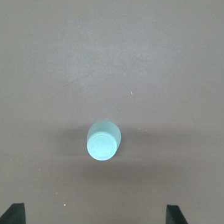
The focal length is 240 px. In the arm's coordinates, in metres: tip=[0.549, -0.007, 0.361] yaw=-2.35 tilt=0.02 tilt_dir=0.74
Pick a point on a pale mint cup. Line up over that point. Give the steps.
Pale mint cup: pixel (103, 142)
Spot straight below the gripper: (108, 138)
Error right in the image ≈ -0.010 m
Error up in the image ≈ -0.007 m
Image right, in the arm's axes = (cos(yaw), sin(yaw)) = (cos(-2.35), sin(-2.35)) = (-0.703, -0.711)
Image up, in the arm's axes = (-sin(yaw), cos(yaw)) = (0.711, -0.703)
Move = error right · image right + error up · image up = -0.010 · (-0.703, -0.711) + (-0.007) · (0.711, -0.703) = (0.002, 0.012) m
New position = tip + move = (0.549, -0.007) + (0.002, 0.012) = (0.551, 0.005) m
Length of the move = √(0.002² + 0.012²) = 0.012 m
Lined up to begin with (within 0.02 m)? 0.012 < 0.02, so yes
